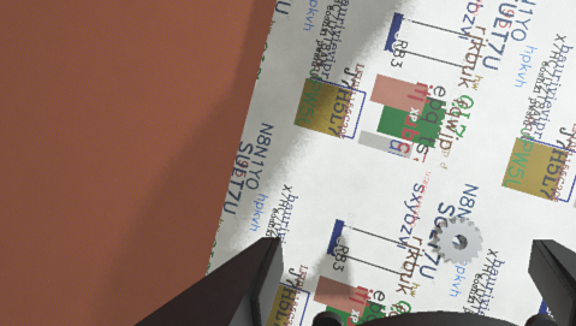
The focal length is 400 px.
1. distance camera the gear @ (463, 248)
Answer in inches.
around 10.8 inches
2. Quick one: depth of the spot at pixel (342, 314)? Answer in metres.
around 0.319 metres
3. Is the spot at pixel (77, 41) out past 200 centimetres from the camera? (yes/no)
no
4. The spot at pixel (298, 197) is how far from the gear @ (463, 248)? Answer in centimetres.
around 13.1 centimetres
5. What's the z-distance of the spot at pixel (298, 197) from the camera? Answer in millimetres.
around 320 millimetres
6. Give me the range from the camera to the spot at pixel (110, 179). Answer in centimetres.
around 135.2 centimetres
